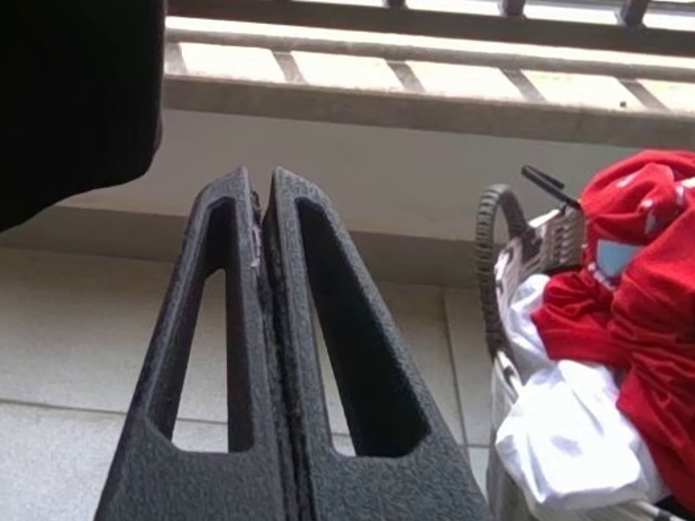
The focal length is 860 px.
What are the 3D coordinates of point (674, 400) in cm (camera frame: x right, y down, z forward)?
(18.1, 7.9, 53.5)

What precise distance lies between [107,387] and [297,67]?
0.401 m

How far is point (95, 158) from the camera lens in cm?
37.3

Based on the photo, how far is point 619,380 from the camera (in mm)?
575

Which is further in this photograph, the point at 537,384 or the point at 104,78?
the point at 537,384

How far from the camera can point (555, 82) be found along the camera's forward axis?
959mm

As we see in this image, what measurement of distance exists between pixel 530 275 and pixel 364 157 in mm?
319

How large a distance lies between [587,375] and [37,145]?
1.225 feet

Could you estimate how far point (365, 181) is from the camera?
0.983 m

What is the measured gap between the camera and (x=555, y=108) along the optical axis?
92.8 centimetres

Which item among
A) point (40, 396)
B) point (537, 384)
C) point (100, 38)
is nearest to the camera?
point (100, 38)

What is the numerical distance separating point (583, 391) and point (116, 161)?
329 millimetres

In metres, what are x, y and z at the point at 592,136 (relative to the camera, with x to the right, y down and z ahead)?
(0.246, -0.131, 0.952)

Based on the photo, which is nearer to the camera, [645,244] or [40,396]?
[645,244]

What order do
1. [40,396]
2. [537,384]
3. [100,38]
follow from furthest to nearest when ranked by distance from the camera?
[40,396], [537,384], [100,38]

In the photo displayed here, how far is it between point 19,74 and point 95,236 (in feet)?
2.385

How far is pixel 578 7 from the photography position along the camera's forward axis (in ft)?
3.177

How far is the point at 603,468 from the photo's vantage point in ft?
1.700

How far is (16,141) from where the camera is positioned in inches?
13.54

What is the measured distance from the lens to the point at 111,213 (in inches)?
39.65

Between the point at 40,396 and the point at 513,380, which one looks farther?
the point at 40,396

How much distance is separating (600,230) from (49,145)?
1.260ft

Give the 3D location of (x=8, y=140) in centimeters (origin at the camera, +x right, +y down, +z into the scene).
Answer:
(-14.3, -5.1, 34.2)
